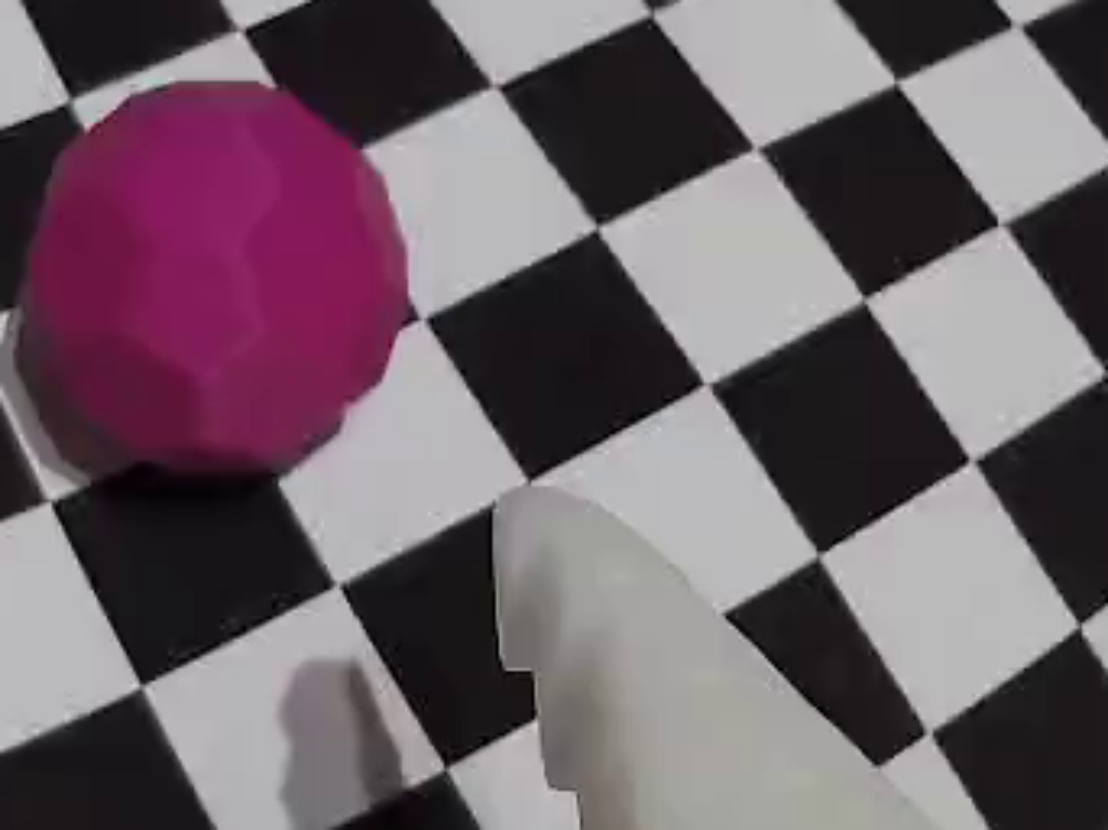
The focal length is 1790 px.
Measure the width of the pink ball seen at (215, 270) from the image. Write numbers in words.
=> three centimetres
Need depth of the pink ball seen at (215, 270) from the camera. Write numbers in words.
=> fourteen centimetres
